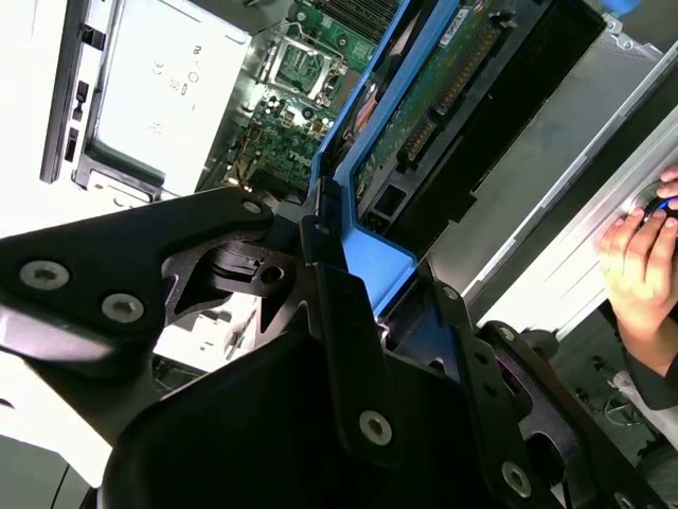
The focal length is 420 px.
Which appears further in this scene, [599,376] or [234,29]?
[599,376]

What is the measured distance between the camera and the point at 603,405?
6.008ft

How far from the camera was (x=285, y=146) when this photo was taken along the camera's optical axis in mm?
441

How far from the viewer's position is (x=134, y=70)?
0.272 metres

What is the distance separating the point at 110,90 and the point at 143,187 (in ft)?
0.221

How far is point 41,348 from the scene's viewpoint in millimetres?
63

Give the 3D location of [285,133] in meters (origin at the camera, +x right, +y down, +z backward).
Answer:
(-0.054, -0.123, -0.433)

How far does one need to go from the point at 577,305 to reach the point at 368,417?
60.6 cm

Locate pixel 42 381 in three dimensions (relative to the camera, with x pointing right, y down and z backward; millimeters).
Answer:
(-44, 19, -62)

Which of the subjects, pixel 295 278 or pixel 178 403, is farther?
pixel 295 278

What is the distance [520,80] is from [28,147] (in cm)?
32.0

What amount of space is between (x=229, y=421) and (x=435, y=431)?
39 mm

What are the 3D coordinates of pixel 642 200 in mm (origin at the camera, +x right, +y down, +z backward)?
(356, -60, -483)

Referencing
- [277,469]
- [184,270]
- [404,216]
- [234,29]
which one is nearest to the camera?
[277,469]

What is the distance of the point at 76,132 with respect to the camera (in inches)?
11.22

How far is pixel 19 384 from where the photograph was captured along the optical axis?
0.066 meters

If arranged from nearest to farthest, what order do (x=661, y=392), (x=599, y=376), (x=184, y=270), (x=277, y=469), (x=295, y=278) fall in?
(x=277, y=469) < (x=184, y=270) < (x=295, y=278) < (x=661, y=392) < (x=599, y=376)

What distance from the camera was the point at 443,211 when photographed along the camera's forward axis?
13.1 cm

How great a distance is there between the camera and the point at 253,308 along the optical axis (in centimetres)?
57.1

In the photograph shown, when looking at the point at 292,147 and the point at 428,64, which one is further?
the point at 292,147

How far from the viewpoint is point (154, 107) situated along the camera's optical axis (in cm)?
28.5

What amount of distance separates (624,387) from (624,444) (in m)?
1.044
